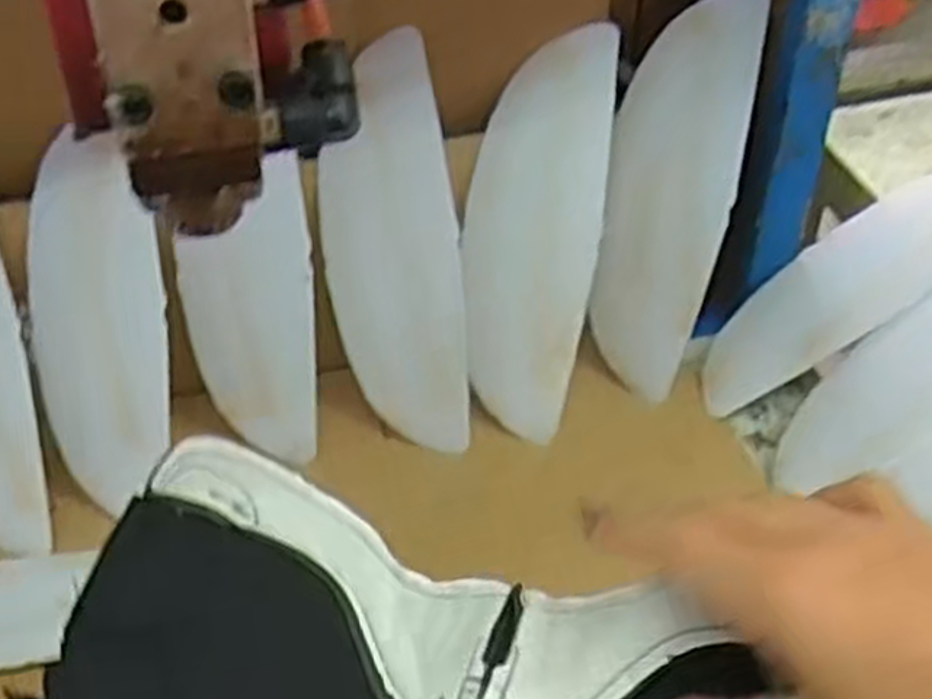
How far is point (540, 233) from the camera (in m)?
0.62
